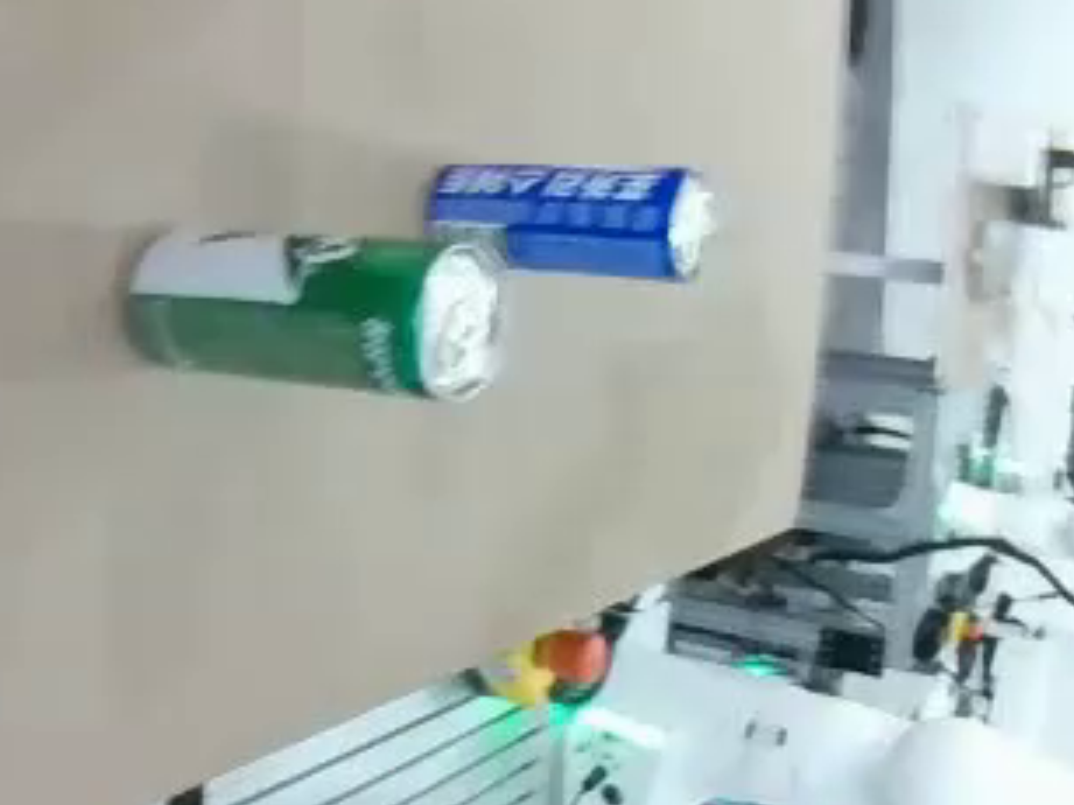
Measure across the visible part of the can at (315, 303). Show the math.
Physical size: about 4.7 cm
Edges: (311, 379), (319, 236)
Size in pixels = sqrt((319 - 311)^2 + (379 - 236)^2) = 143 px
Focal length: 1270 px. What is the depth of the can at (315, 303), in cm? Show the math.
Depth = focal length * physical size / size in pixels = 1270 * 4.7 / 143 = 41.7 cm
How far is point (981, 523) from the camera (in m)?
2.545
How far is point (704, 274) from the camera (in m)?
0.886
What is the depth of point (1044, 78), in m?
3.841
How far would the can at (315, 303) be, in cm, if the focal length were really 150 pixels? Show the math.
Depth = focal length * physical size / size in pixels = 150 * 4.7 / 143 = 4.9 cm
